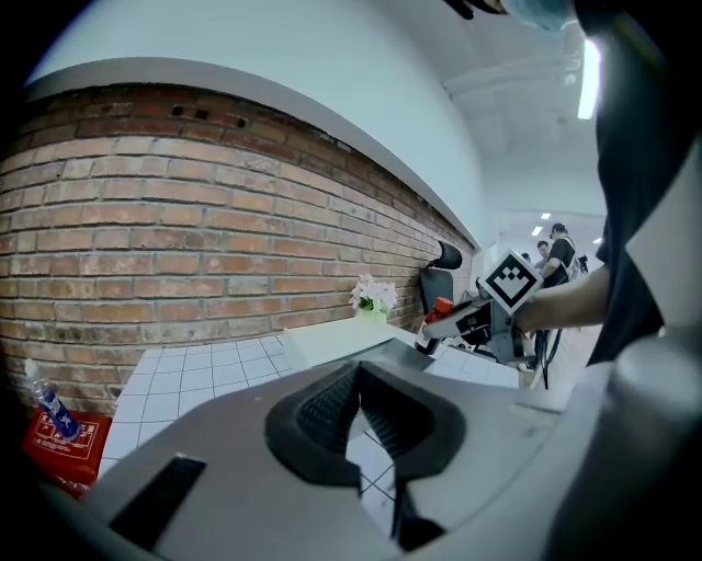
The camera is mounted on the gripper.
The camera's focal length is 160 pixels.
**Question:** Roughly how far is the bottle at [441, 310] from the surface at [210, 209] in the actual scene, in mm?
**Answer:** 570 mm

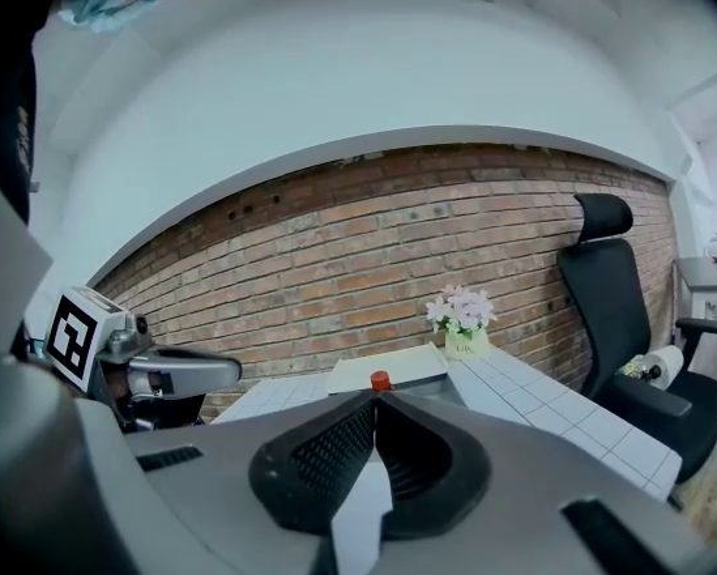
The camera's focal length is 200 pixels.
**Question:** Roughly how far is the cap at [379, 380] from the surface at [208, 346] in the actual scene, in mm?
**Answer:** 792 mm

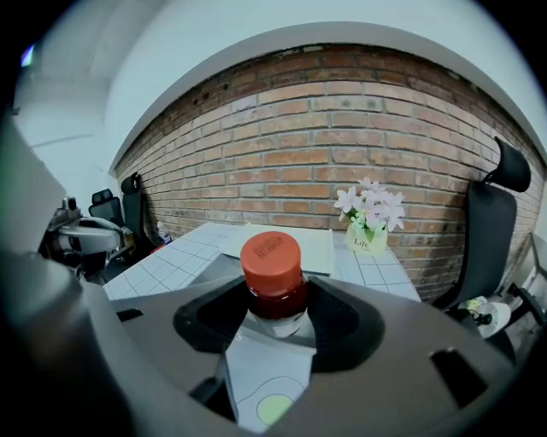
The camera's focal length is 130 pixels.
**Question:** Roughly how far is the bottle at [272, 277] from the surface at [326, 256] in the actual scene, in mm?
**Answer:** 202 mm

